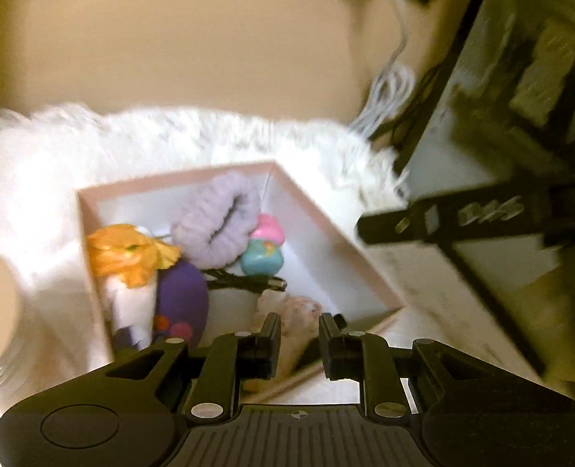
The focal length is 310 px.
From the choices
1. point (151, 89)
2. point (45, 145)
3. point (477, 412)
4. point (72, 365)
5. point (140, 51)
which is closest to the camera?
point (477, 412)

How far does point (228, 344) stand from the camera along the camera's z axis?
0.299ft

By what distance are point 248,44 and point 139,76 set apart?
0.120 meters

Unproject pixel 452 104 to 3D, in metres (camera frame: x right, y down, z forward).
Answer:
(0.201, -0.162, 0.323)

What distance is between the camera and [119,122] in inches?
10.87

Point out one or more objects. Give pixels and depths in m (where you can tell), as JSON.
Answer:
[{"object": "pink box", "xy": [339, 243]}, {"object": "orange fabric flower", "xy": [127, 254]}, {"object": "beige patterned scrunchie", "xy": [293, 316]}, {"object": "lilac scrunchie", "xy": [214, 220]}, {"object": "teal toy", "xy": [262, 260], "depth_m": 0.257}, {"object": "purple toy", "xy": [183, 293]}]

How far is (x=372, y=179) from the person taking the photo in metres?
0.428

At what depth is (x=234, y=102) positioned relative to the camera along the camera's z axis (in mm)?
338

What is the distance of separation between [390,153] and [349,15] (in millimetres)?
201

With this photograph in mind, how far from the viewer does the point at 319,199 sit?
0.392 m

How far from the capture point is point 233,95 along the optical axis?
1.087ft

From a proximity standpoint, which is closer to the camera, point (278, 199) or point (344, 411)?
point (344, 411)

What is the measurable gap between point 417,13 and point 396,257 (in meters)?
0.341

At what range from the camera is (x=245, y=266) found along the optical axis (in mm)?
257

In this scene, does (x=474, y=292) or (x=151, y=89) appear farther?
(x=474, y=292)

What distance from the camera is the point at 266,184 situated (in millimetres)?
303

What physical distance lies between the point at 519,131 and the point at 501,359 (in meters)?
0.254

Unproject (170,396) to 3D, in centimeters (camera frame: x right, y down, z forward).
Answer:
(-3.0, 4.1, 6.7)
